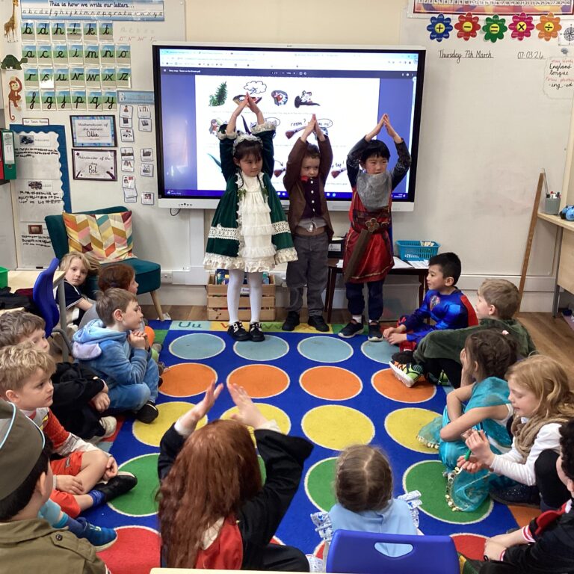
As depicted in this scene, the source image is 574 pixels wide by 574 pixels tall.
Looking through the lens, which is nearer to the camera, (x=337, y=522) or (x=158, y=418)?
(x=337, y=522)

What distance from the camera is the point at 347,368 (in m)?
3.43

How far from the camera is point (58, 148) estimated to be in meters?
4.17

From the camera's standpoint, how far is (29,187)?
13.9 ft

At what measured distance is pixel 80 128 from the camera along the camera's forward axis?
414 centimetres

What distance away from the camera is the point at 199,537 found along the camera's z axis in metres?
1.25

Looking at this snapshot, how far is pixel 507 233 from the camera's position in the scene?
14.4ft

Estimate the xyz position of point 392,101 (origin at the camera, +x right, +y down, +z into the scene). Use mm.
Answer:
(700, -1239, 4043)

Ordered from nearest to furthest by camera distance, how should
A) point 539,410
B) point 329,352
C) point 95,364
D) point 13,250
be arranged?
point 539,410 < point 95,364 < point 329,352 < point 13,250

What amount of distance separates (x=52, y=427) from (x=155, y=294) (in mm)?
1847

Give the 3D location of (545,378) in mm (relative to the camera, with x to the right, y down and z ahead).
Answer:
(867, 307, 2029)

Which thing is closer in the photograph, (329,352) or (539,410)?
(539,410)

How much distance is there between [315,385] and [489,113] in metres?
2.32

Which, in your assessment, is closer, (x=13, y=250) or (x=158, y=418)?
(x=158, y=418)

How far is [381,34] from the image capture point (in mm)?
3984

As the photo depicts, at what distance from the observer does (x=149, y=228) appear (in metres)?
4.33

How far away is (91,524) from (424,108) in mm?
3289

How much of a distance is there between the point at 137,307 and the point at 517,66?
9.89 feet

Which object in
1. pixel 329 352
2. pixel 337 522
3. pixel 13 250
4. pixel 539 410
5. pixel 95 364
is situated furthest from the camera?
pixel 13 250

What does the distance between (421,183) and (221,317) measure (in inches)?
66.1

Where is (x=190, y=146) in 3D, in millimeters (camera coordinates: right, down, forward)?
(-649, -952, 4098)

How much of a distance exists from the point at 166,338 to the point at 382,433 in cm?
162

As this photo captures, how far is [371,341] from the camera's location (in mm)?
3832
